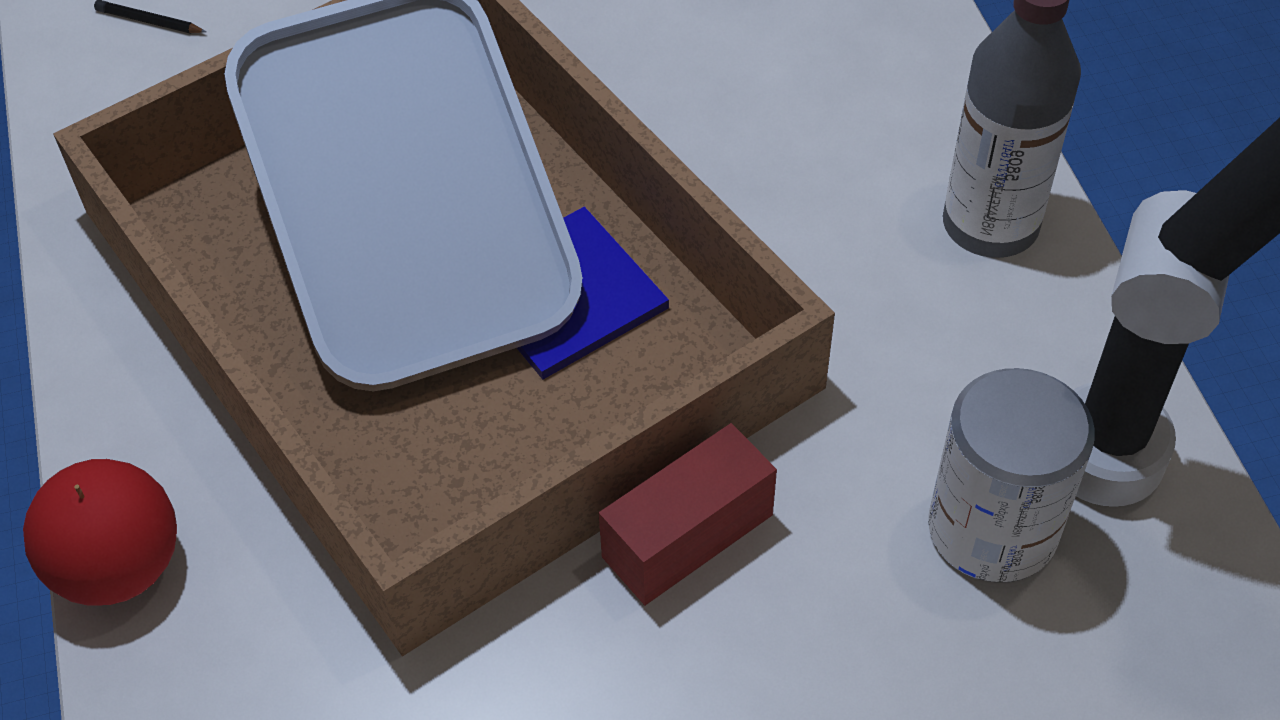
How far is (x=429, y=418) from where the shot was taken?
3.387ft

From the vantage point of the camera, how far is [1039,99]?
98.8cm

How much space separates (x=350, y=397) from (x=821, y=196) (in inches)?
13.18

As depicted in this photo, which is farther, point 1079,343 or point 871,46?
point 871,46

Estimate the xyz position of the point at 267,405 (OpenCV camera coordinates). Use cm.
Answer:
(-20.6, 2.5, 95.2)

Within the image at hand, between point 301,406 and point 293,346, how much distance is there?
4.6cm

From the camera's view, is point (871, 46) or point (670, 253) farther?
point (871, 46)

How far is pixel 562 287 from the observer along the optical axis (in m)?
1.061

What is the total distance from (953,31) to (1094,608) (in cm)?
45.8

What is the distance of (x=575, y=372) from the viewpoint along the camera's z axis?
3.446 feet

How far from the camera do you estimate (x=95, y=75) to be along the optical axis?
1.211 metres

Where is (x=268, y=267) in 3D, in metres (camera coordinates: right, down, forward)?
(-0.238, -0.059, 1.103)

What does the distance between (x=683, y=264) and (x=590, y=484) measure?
0.688ft

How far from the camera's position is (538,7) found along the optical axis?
4.082ft

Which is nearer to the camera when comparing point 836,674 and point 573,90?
point 836,674

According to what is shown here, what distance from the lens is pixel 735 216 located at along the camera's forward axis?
1027 mm

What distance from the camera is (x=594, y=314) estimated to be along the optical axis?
3.494 feet
